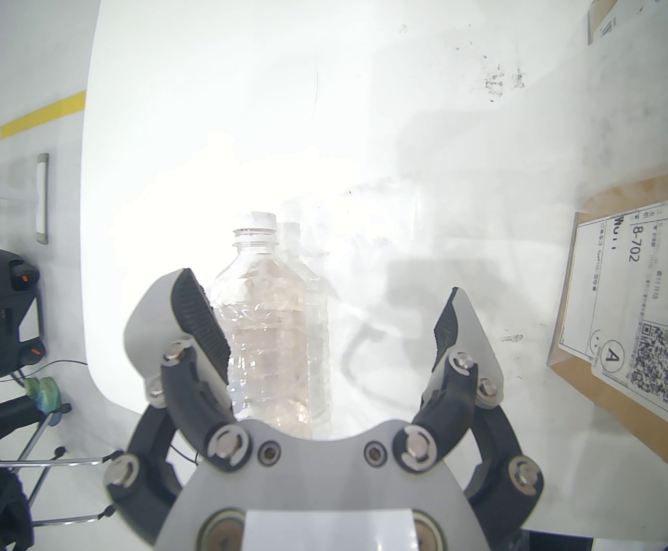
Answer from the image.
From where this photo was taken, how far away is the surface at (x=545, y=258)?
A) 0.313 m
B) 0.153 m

B)

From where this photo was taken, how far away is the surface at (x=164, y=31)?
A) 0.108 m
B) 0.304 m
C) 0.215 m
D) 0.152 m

C)

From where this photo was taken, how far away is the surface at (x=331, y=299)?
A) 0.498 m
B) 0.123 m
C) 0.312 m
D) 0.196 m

D)

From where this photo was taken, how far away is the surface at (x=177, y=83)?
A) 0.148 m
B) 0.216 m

B)

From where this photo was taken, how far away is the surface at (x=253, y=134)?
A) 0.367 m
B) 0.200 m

B)

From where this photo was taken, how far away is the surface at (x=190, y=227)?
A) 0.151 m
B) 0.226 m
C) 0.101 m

B)

